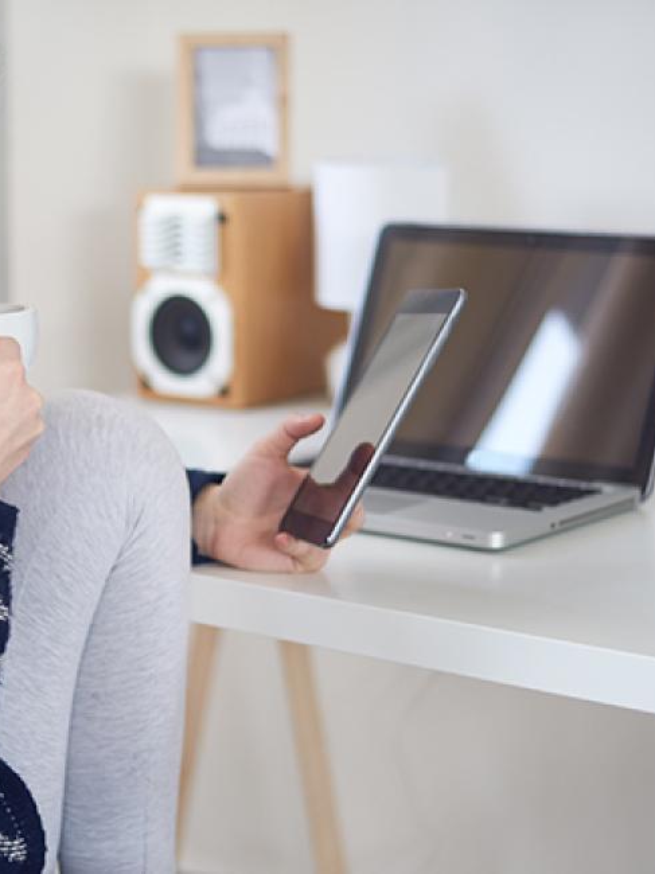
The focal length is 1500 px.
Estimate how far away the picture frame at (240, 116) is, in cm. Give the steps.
Edges: (233, 34), (233, 183)
True span ~ 18.5 cm
Span in pixels = 183 - 34 = 149 px
Distance from the camera = focal length * true span / span in pixels = 1500 * 18.5 / 149 = 186.2 cm
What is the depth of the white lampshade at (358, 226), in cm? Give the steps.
Edges: (354, 161), (354, 313)
True span ~ 16.7 cm
Span in pixels = 313 - 161 = 152 px
Distance from the camera = focal length * true span / span in pixels = 1500 * 16.7 / 152 = 164.8 cm
